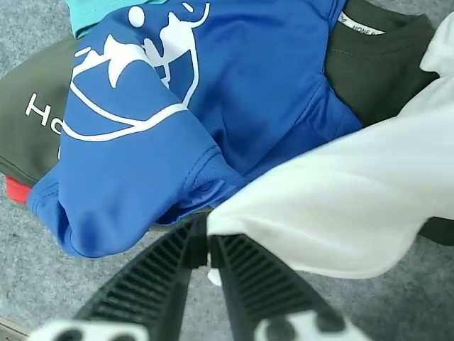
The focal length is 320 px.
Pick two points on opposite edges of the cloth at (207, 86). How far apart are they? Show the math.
True size ≈ 20.2 cm
Edges: (59, 160), (333, 25)
Size in the image = sqrt((333 - 59)^2 + (160 - 25)^2) = 305 px
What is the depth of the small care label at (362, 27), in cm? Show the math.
True size ≈ 3.0 cm
Edges: (339, 16), (377, 34)
Size in the image = sqrt((377 - 339)^2 + (34 - 16)^2) = 42 px
Distance = focal length * true size / size in the image = 320 * 3.0 / 42 = 22.9 cm
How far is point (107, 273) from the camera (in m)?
0.284
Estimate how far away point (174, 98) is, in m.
0.172
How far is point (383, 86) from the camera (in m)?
0.226
